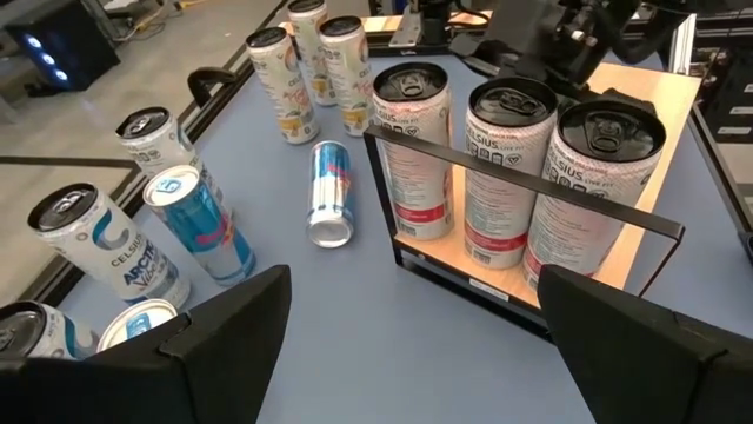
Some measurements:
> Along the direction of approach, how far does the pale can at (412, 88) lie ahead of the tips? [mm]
about 188mm
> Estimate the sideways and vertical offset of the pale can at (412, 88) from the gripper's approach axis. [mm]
12mm to the right, 48mm up
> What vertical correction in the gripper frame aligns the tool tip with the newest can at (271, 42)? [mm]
96mm up
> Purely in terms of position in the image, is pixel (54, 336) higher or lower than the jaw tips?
lower
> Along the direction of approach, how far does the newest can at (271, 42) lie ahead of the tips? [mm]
about 411mm
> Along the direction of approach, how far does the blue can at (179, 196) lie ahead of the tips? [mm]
about 218mm
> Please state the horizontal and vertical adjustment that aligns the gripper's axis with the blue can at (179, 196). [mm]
186mm to the left, 41mm down
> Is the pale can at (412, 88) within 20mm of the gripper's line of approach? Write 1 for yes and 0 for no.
0
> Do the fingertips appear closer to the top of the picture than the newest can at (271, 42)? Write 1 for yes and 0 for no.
0
